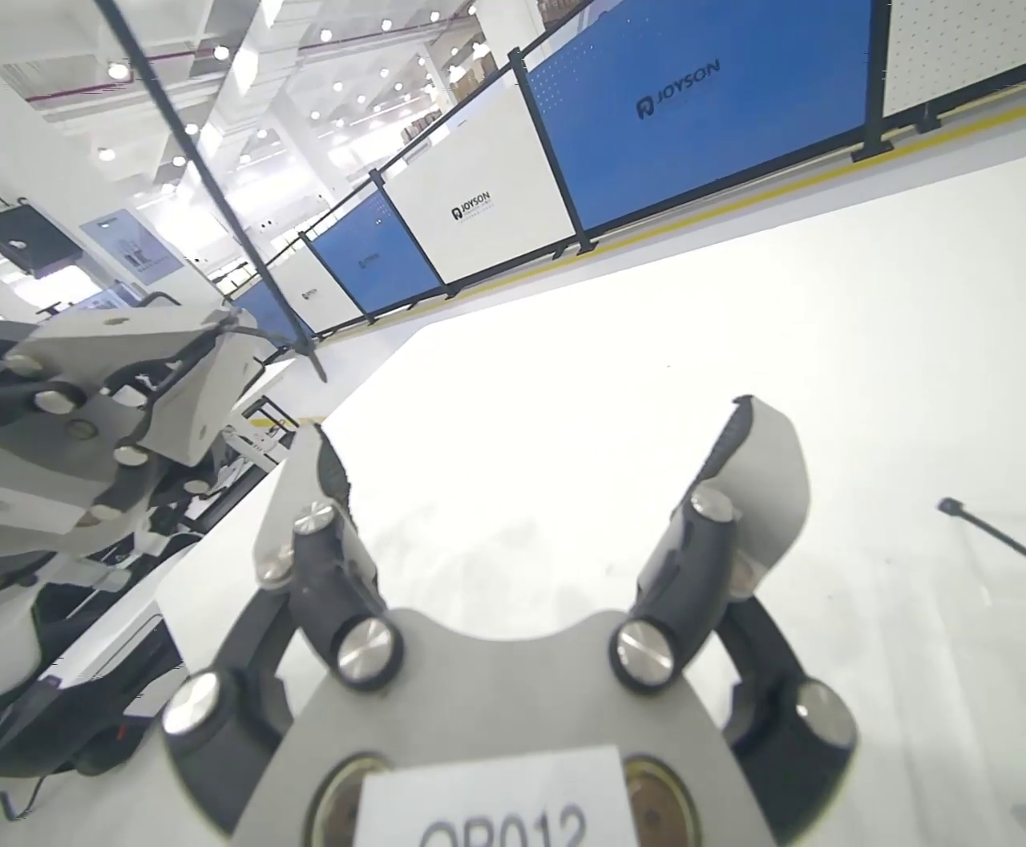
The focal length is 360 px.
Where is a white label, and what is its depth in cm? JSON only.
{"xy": [567, 798], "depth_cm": 4.3}
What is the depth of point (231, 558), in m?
0.40
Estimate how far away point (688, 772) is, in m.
0.05
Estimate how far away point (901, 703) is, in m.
0.12
